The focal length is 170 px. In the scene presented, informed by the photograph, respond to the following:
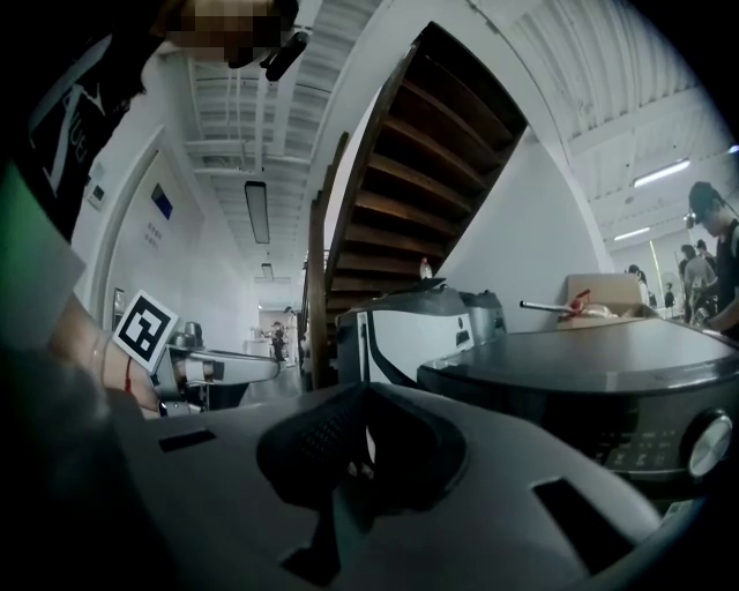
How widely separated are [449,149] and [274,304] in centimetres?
515.1

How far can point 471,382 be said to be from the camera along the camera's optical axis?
0.242m

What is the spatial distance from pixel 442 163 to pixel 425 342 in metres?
1.368

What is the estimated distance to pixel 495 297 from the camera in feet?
3.913

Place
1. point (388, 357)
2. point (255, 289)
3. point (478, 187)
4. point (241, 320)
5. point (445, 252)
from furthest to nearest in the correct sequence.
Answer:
1. point (255, 289)
2. point (241, 320)
3. point (445, 252)
4. point (478, 187)
5. point (388, 357)

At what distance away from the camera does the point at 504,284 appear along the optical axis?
135.9cm

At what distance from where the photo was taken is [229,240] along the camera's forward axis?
230.3cm

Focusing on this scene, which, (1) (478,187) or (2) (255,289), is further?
(2) (255,289)

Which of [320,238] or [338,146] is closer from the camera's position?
[338,146]

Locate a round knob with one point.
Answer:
[708,444]

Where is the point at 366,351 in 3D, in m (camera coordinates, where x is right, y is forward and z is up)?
(-0.018, 0.760, -0.241)

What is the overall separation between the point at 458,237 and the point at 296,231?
2.470 meters

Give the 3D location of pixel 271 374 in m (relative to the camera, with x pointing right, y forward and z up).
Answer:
(-0.115, 0.177, -0.089)

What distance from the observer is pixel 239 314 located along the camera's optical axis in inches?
118.54

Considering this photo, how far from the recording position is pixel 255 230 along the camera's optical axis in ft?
6.493

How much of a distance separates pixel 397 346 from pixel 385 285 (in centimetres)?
130.2

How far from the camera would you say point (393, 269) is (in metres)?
1.742

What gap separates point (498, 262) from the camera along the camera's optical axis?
1.394 meters
